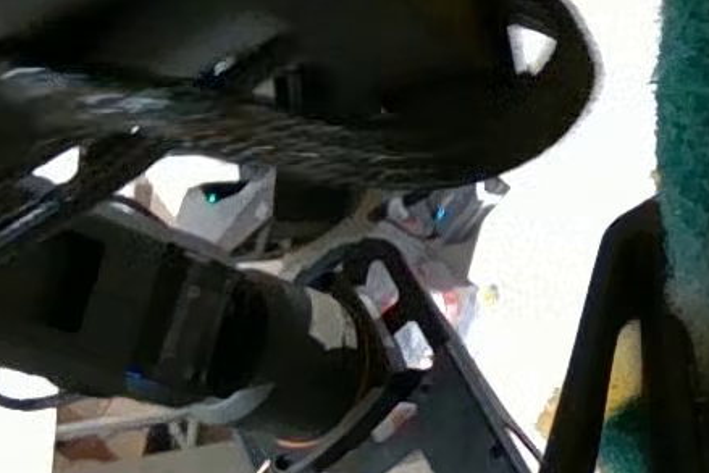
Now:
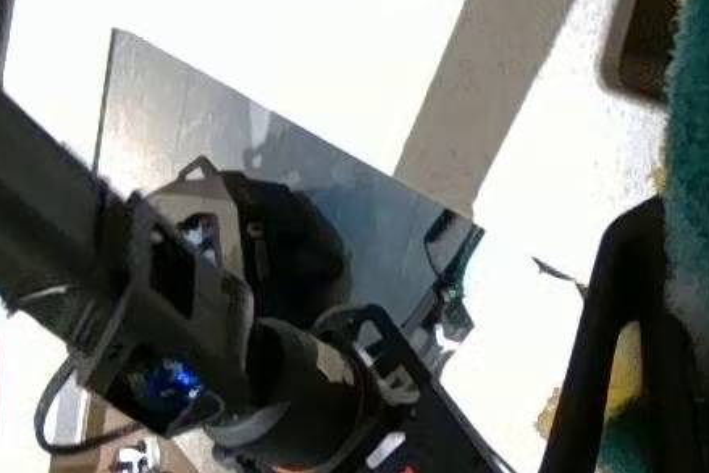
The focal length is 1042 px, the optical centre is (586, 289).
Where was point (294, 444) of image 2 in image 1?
[289, 415]
